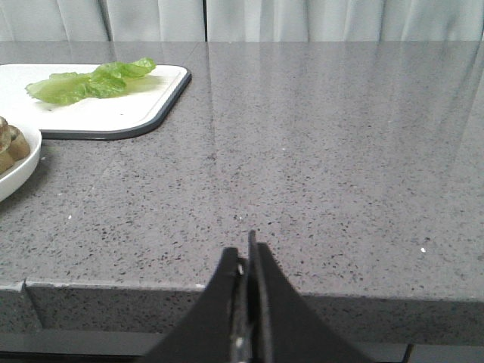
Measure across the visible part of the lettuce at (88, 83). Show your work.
Physical size ≈ 13.8 cm
Endpoints: (30, 95), (149, 72)
Size in the image = √((149 - 30)² + (95 - 72)²) = 121 px
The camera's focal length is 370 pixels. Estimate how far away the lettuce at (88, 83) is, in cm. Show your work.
Distance from the camera = focal length · physical size / size in the image = 370 · 13.8 / 121 = 42.2 cm
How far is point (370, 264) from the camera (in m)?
0.213
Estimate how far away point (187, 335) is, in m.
0.069
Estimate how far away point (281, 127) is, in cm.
38.0
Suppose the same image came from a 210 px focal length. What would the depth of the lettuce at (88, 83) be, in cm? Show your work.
Distance from the camera = focal length · physical size / size in the image = 210 · 13.8 / 121 = 24.0 cm
